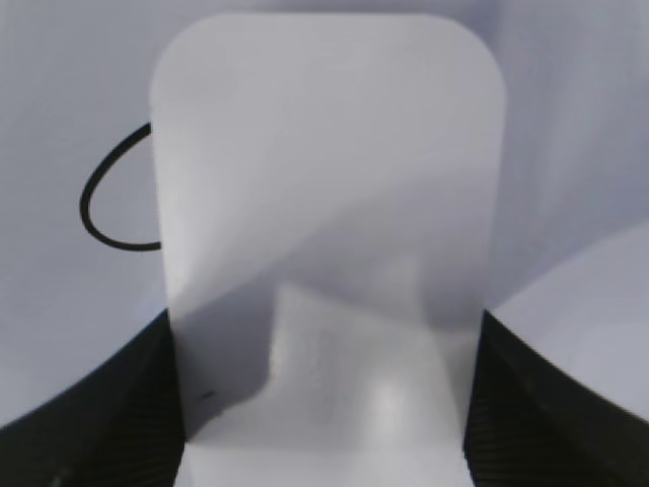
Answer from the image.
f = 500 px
the spot at (409, 242) z-depth (centimetres) ... 9.0
less depth (the spot at (27, 349) vs the spot at (317, 105)) ... spot at (317, 105)
distance camera to the white block @ (325, 203) (centimetres) ... 8.8
estimated depth of the spot at (551, 165) (centimetres) ... 13.2
spatial distance the spot at (317, 105) to the white block @ (325, 203) (centimetres) ... 1.7
est. distance the spot at (409, 242) to the spot at (566, 228) (centimetres) ... 7.1
shallower of the spot at (497, 412) and the spot at (566, 228) ... spot at (497, 412)
measured depth of the spot at (175, 131) (centimetres) ... 8.5
